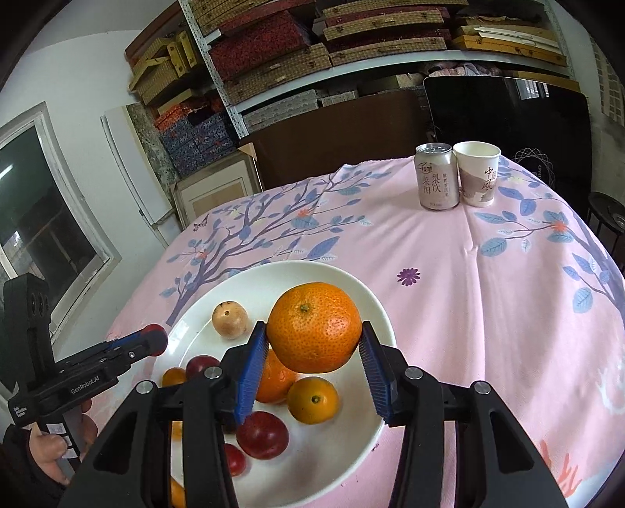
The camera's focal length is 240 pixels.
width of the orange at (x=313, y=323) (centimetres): 4.4
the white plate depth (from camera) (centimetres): 13.2
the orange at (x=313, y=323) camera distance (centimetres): 10.1
